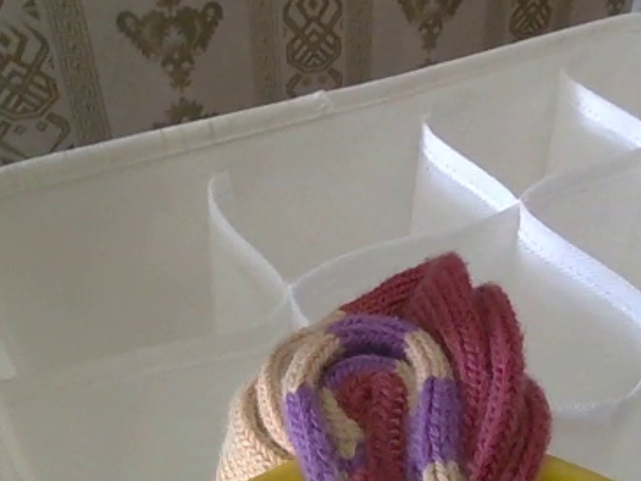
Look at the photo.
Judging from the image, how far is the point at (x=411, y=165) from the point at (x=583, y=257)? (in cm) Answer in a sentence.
The straight-line distance between the point at (x=411, y=165) and the point at (x=583, y=257) is 7.5 centimetres.
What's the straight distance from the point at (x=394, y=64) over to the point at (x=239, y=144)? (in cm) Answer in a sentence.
The point at (x=239, y=144) lies at a distance from the point at (x=394, y=64) of about 18.8 centimetres.
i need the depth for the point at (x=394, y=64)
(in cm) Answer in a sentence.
Looking through the camera, the point at (x=394, y=64) is about 38.6 centimetres away.
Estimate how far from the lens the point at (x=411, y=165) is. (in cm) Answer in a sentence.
Relative to the camera, the point at (x=411, y=165) sits at a depth of 24.5 centimetres.
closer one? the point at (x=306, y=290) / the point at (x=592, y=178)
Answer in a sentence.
Of the point at (x=306, y=290) and the point at (x=592, y=178), nearest the camera position is the point at (x=306, y=290).
